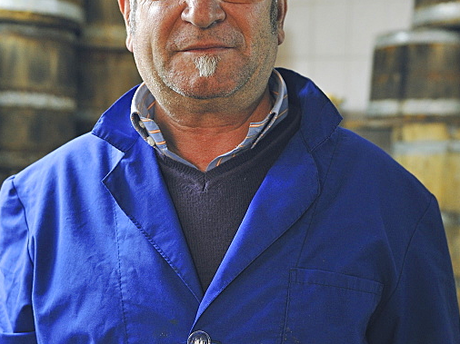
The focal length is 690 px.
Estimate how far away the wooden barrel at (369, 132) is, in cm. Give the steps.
Endpoints: (344, 116), (392, 146)
True span ~ 29.8 cm
Apparent span = sqrt((392 - 344)**2 + (146 - 116)**2) = 57 px
Distance = focal length * true span / apparent span = 690 * 29.8 / 57 = 360.7 cm
